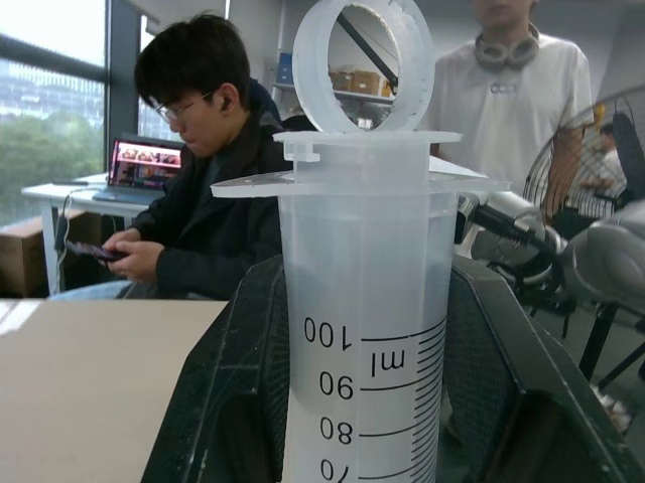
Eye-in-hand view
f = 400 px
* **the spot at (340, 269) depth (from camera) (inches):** 3.0
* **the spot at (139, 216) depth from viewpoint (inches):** 40.4
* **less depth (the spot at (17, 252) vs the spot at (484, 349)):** spot at (484, 349)
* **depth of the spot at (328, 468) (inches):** 3.4
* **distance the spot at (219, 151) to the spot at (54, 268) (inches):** 32.3
